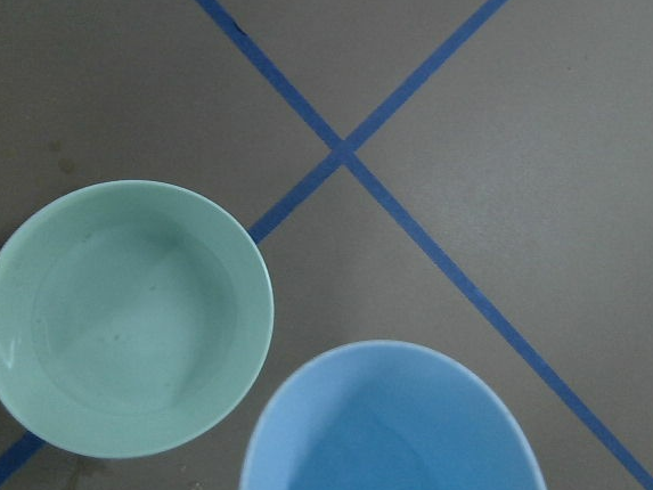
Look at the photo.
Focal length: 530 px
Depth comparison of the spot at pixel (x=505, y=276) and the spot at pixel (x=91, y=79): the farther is the spot at pixel (x=505, y=276).
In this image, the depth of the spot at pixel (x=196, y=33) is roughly 30.5cm.
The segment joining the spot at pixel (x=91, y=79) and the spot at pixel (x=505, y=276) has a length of 27.2cm.
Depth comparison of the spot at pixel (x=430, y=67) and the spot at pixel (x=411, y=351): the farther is the spot at pixel (x=430, y=67).
